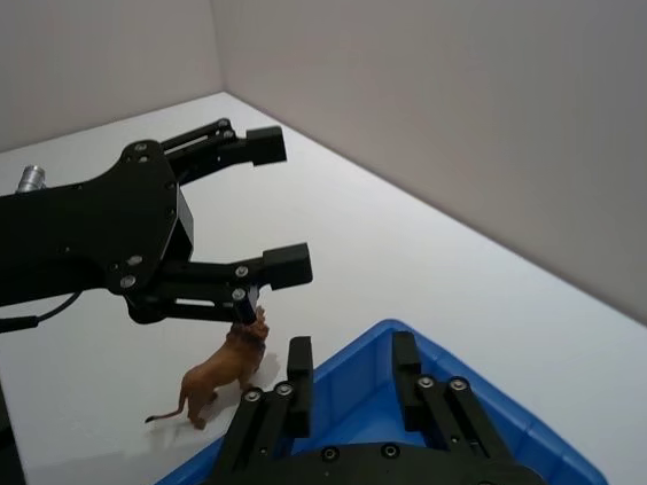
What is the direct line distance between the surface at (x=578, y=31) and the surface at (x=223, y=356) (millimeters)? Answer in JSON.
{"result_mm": 406}
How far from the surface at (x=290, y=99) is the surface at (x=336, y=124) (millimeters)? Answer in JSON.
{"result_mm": 118}
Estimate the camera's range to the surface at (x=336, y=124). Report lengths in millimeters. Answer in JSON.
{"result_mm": 696}
